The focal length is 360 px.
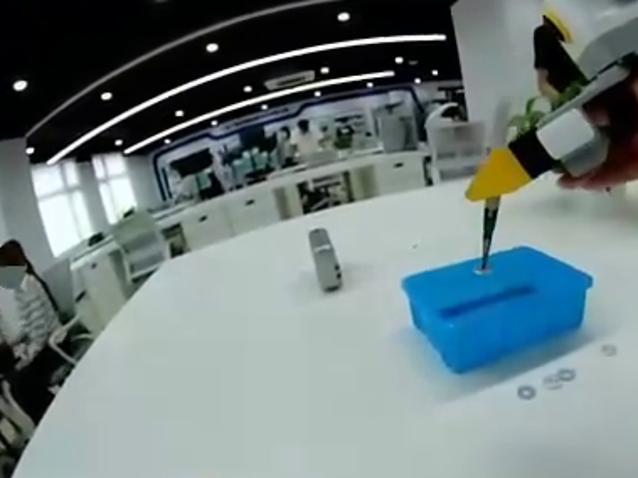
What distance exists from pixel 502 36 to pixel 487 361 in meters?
3.44

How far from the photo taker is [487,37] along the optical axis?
9.307ft

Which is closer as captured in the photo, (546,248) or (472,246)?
(546,248)

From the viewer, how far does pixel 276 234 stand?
3.252 feet

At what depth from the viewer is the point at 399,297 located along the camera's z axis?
17.27 inches

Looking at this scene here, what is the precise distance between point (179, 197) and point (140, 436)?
5690mm

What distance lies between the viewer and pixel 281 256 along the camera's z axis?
0.76m

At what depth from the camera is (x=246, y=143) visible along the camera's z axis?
559.3 cm

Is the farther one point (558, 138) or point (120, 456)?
point (120, 456)

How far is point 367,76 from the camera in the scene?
5422mm

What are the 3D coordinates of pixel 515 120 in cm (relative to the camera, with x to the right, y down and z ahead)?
(43.4, -30.4, 71.1)

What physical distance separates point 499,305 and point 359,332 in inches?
6.36

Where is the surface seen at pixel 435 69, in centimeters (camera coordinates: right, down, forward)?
(169.9, -289.9, 520.6)

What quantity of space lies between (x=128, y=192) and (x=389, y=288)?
652.9 cm

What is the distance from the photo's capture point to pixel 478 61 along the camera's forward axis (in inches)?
121.93

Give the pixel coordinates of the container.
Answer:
(497, 310)

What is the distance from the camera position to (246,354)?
40.7 centimetres

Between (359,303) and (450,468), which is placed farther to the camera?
(359,303)
